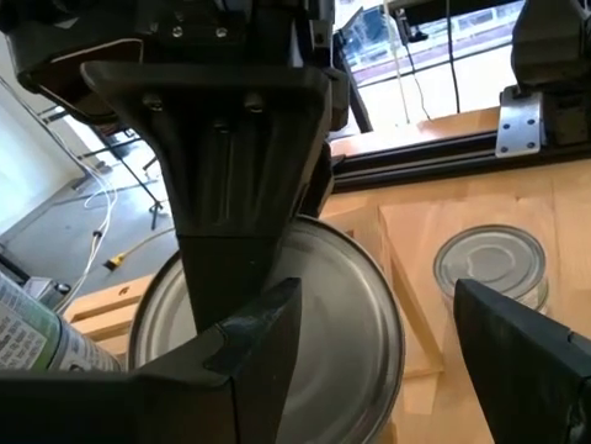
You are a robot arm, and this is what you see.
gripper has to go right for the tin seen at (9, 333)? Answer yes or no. no
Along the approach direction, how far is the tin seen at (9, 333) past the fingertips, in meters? 0.007
